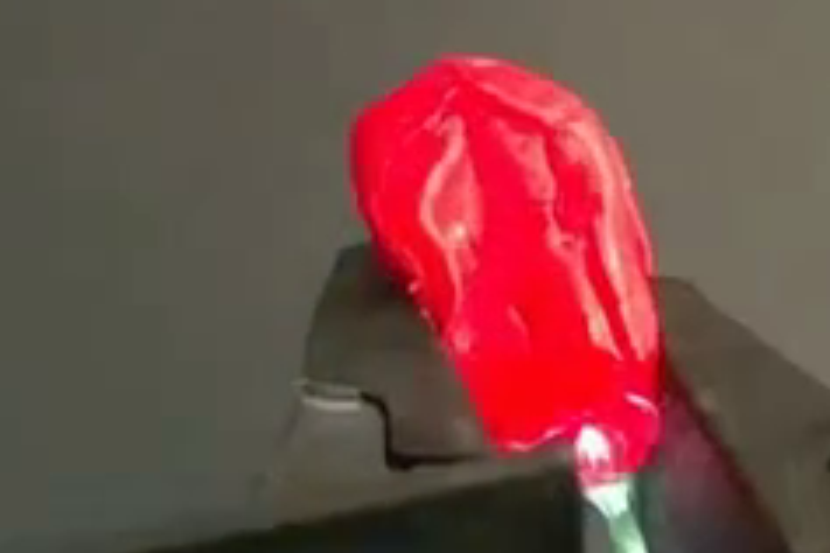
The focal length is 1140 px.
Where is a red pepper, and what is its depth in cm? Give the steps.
Location: (485, 155)
Opposite edges: (425, 72), (647, 453)
Size in pixels = sqrt((647 - 425)**2 + (453 - 72)**2) = 441 px
True size ~ 3.7 cm
Distance = focal length * true size / size in pixels = 1140 * 3.7 / 441 = 9.6 cm
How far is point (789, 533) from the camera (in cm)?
6.2
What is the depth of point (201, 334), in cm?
21.2
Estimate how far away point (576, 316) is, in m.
0.091
